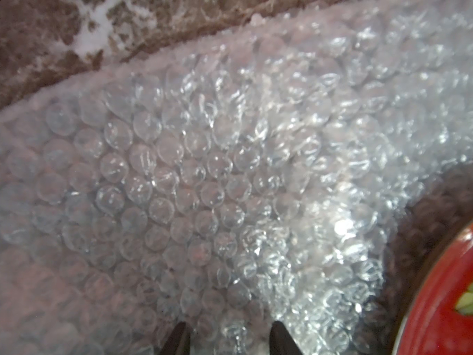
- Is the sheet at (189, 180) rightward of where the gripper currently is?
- no
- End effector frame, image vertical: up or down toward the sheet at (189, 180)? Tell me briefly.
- In the picture, up.
